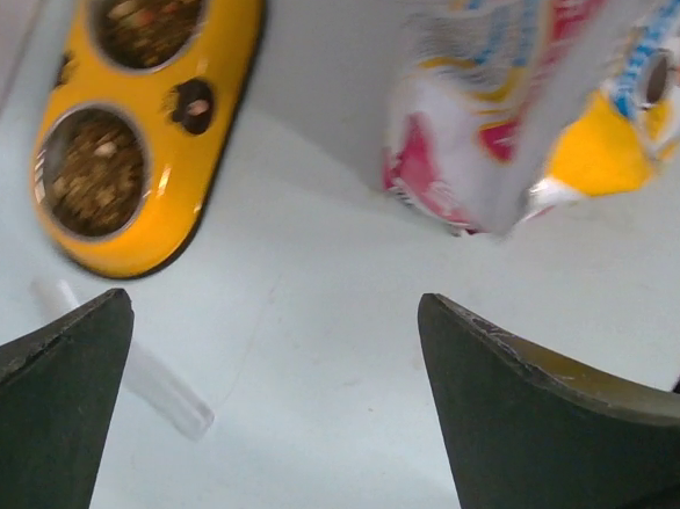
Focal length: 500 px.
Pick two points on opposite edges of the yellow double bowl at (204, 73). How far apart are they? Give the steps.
True size ≈ 18.6 cm
Edges: (56, 83), (227, 134)
Size in the image = √((227 - 56)² + (134 - 83)²) = 178 px
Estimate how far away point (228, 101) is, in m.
0.48
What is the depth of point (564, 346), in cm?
39.1
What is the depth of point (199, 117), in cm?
46.7
